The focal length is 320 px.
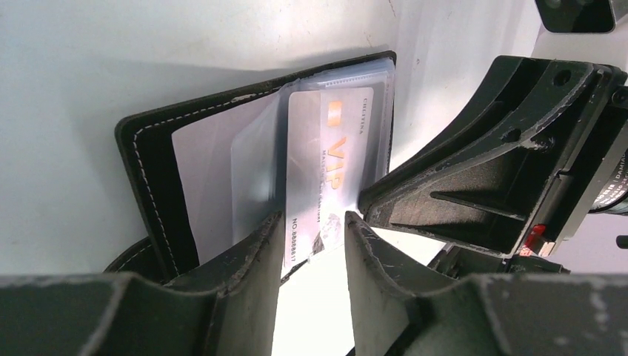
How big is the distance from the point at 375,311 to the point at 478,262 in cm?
50.5

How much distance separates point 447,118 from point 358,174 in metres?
0.181

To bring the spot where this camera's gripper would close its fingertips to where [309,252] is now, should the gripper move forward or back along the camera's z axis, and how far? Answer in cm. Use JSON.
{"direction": "forward", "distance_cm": 2.1}

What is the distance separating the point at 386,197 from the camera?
16.7 centimetres

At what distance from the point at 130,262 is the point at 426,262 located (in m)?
0.383

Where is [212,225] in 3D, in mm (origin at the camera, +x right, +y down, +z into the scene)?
(-39, 17, 121)

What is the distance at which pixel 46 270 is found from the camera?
0.087m

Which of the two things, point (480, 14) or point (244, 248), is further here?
point (480, 14)

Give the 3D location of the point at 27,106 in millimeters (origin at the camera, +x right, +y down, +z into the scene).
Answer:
(-68, -17, 75)

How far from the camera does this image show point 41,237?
8.4 centimetres

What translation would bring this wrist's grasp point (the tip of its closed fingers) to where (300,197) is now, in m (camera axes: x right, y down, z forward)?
(-0.006, -0.009, 0.003)

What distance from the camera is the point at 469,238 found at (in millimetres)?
177

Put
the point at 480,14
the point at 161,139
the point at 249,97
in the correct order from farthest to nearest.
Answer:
the point at 480,14 → the point at 249,97 → the point at 161,139

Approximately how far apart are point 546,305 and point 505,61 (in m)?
0.191

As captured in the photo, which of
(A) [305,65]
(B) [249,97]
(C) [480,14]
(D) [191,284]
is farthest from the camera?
(C) [480,14]

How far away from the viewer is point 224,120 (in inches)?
4.45

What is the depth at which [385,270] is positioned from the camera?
0.258 ft

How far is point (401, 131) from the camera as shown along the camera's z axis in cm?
24.0

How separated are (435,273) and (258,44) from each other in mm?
100

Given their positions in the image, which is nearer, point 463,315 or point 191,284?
point 463,315

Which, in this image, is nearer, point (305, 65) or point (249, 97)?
point (249, 97)

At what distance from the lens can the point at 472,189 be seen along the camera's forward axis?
0.561 ft

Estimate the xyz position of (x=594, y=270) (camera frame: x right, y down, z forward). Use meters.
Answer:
(0.589, 0.192, 0.667)

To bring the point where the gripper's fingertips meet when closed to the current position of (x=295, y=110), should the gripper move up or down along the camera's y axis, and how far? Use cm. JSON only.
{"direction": "up", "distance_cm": 4.6}

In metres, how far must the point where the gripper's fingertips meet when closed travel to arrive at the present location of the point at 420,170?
0.066

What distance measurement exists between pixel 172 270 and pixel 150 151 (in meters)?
0.043

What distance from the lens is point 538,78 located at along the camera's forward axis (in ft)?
0.566
